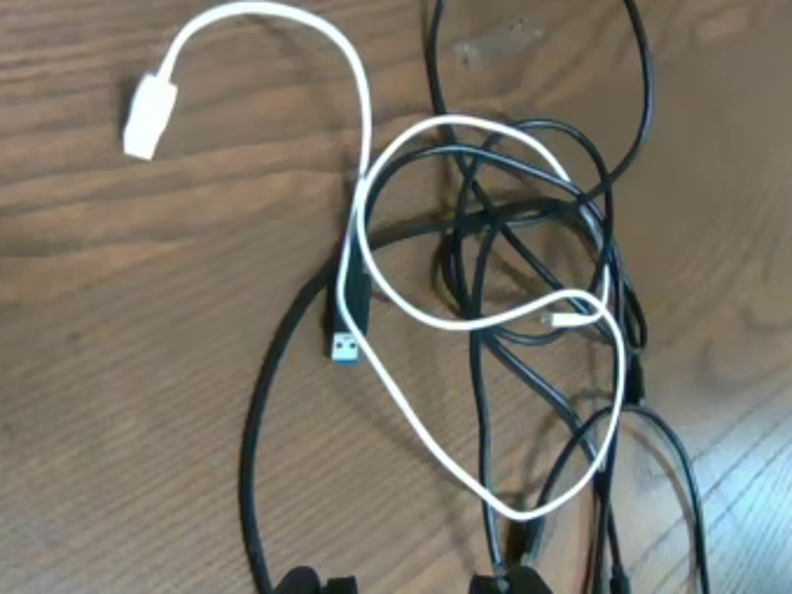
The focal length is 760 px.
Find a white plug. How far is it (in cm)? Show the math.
Position in the image: (153, 106)
Opposite edges: (136, 155), (161, 79)
Size in the image = √((161 − 136)² + (155 − 79)²) = 80 px
True size ≈ 3.4 cm
Distance = focal length × true size ÷ size in the image = 760 × 3.4 ÷ 80 = 32.3 cm
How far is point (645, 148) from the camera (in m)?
0.512
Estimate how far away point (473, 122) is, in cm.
40.9
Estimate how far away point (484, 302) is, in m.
0.388
